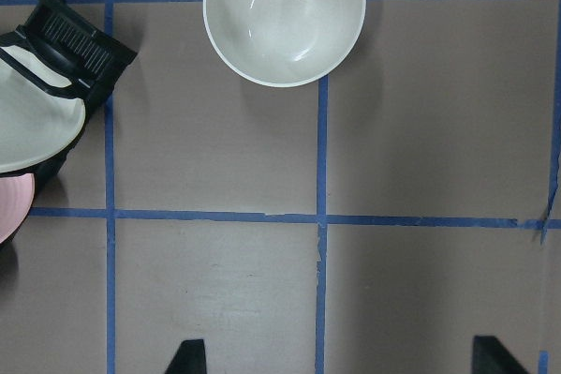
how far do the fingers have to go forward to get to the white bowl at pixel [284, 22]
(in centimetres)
31.8 cm
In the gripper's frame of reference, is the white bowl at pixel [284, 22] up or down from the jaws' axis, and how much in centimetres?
Up 19.9 cm
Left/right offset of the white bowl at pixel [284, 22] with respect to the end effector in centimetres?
Left 3.4 cm
